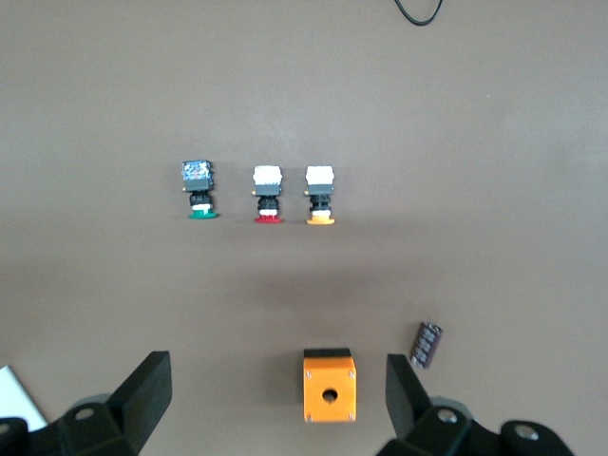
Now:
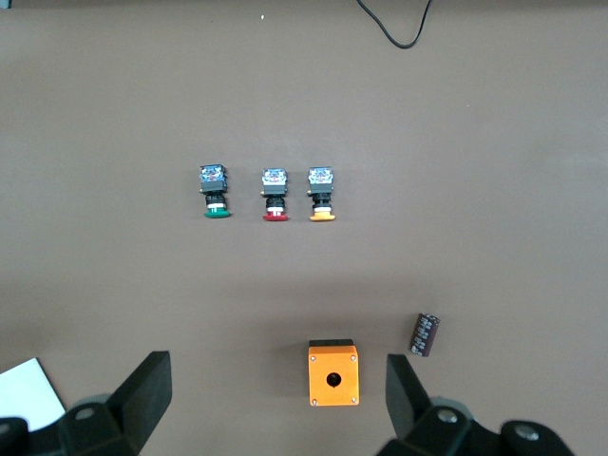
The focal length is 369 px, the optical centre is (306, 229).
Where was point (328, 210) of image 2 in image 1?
[327, 214]
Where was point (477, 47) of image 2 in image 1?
[503, 26]
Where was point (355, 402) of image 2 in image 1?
[352, 418]
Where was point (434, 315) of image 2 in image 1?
[437, 325]
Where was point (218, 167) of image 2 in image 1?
[202, 163]
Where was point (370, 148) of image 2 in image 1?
[375, 143]
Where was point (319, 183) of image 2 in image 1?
[318, 184]
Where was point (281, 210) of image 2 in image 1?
[275, 213]
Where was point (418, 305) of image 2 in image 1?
[420, 313]
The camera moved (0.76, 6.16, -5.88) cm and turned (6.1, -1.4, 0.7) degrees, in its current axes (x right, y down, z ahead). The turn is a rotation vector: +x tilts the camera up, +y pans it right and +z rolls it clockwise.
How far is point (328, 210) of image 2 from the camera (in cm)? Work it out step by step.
In image 1: (327, 214)
Lens distortion: small
With the camera's turn undone = (327, 214) rotated by (-6.1, 1.4, -0.7) degrees = (336, 253)
Parallax in y = 253 - 210 = 43 px
Pixels from centre = 253 - 229 = 24 px
Depth = (focal length * move down - pixels from centre * move ahead) / parallax = (369 * 6.16 - 24 * (-5.88)) / 43 = (2273.04 - (-141.12)) / 43 = 2414.16 / 43 = 56.1 cm
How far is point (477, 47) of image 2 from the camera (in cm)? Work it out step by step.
In image 1: (503, 26)
Lens distortion: small
With the camera's turn undone = (503, 26) rotated by (-6.1, 1.4, -0.7) degrees = (502, 70)
Parallax in x = 502 - 477 = 25 px
Pixels from centre = 502 - 306 = 196 px
Depth = (focal length * move right - pixels from centre * move ahead) / parallax = (369 * 0.76 - 196 * (-5.88)) / 25 = (280.44 - (-1152.48)) / 25 = 1432.92 / 25 = 57.3 cm
